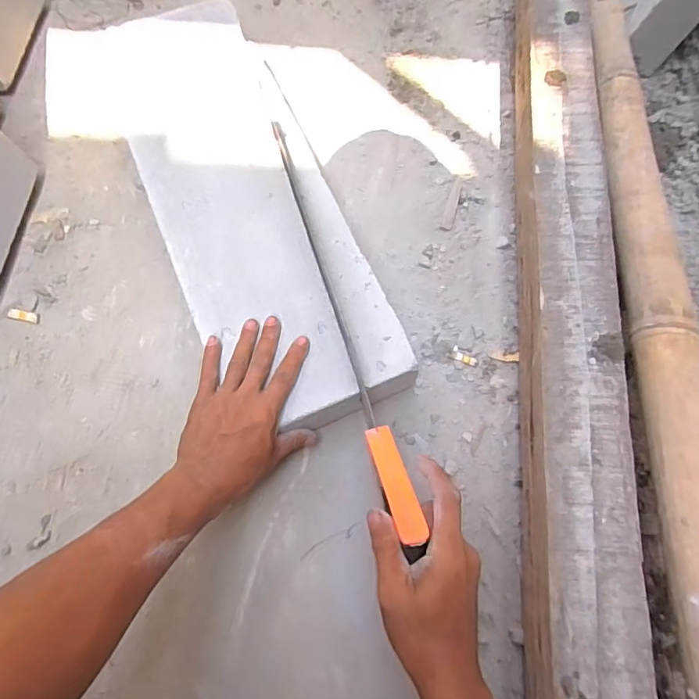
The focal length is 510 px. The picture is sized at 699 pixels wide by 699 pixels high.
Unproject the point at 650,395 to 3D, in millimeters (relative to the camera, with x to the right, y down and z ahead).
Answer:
(287, 44, 488)

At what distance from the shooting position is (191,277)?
570mm

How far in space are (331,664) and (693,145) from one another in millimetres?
809

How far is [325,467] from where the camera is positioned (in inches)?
22.70

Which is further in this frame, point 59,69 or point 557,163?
point 59,69

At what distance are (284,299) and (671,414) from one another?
15.40 inches

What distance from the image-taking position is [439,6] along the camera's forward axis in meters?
0.84

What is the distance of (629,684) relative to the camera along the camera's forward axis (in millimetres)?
393

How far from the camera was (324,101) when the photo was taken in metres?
0.76

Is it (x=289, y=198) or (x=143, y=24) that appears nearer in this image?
(x=289, y=198)

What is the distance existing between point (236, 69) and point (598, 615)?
2.413 feet

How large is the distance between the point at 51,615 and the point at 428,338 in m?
0.46

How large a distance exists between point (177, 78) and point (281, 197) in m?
0.27

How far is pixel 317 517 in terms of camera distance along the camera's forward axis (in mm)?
557

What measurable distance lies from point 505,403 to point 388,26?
63.5 centimetres

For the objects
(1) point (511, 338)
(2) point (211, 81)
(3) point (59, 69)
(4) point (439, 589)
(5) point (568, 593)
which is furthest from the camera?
(3) point (59, 69)

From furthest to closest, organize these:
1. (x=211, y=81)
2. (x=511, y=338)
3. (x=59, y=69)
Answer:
1. (x=59, y=69)
2. (x=211, y=81)
3. (x=511, y=338)

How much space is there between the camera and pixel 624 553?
0.42 metres

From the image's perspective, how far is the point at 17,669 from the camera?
0.26 meters

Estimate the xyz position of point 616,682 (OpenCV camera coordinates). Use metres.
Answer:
(0.205, 0.257, 0.394)

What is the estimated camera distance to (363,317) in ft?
1.81

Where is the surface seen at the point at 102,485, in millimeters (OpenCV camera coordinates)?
(-272, 151, 565)
